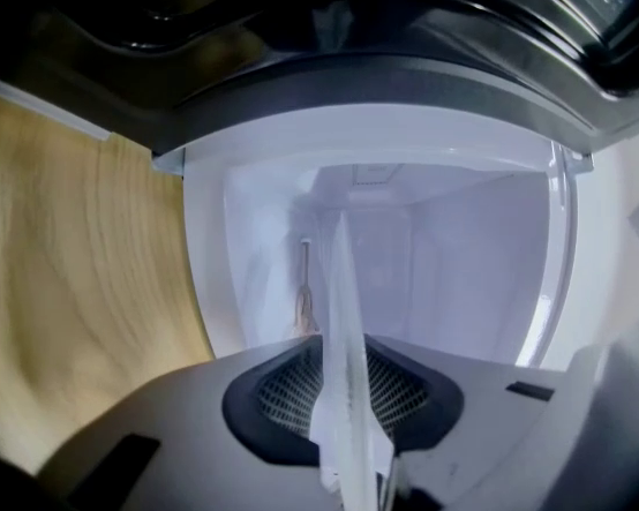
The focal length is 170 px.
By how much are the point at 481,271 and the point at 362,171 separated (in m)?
0.17

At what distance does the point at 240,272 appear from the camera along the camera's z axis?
9.3cm

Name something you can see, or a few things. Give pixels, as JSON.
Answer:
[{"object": "clear glass turntable plate", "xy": [345, 329]}]

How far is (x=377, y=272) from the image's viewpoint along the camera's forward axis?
0.32 m

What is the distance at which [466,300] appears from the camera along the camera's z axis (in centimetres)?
16.4

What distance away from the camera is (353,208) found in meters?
0.30

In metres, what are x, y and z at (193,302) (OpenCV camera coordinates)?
(-0.082, 0.031, 0.100)

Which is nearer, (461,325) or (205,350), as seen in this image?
(205,350)

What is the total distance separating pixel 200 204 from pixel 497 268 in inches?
9.27

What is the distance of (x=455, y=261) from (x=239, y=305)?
0.24 m

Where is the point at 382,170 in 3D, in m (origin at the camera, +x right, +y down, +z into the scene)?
(0.070, -0.098, 0.177)

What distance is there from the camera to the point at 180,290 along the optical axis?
0.300 ft

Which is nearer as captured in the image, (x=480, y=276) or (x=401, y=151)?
(x=401, y=151)

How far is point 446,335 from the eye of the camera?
0.20m

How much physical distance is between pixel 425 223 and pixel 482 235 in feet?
0.40

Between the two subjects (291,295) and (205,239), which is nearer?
(205,239)

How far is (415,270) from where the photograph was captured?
28.9 centimetres

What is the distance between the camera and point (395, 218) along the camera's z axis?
29.6 centimetres
